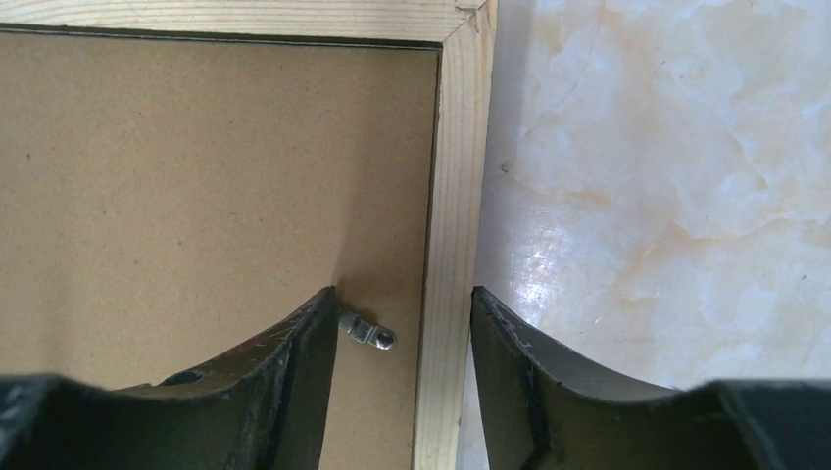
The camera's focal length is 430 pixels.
[INFO] forward reach from fingertips to the brown hardboard backing sheet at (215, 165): 3.6 cm.
[INFO] lateral correction for the brown hardboard backing sheet: Left.
[INFO] side offset from the fingertips to the small metal clip: Left 1.4 cm.
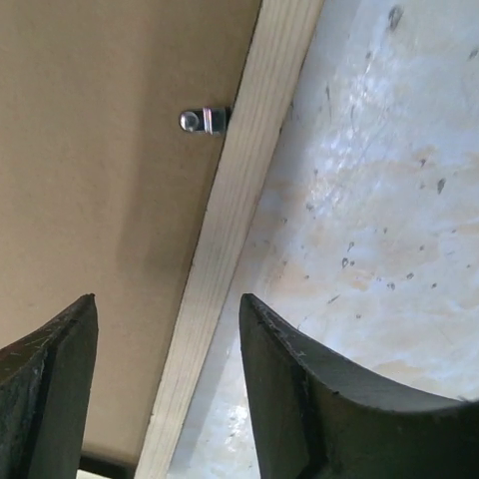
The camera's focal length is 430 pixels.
[INFO] forward reach from fingertips to the small metal clip: 3.8 cm.
[INFO] lateral correction for the small metal clip: Right.
